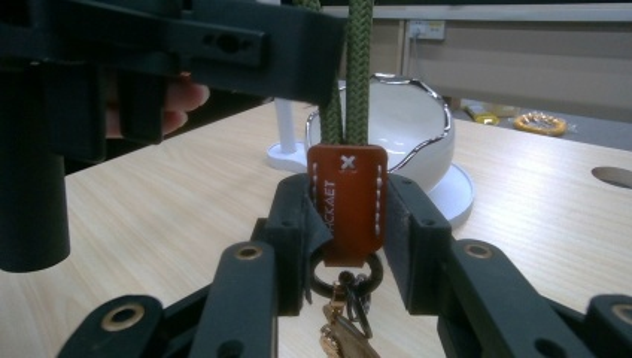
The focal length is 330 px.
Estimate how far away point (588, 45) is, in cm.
122.0
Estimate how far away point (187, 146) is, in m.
0.485
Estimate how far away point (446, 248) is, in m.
0.074
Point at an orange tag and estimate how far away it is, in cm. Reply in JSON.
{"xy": [348, 167], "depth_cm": 9.0}
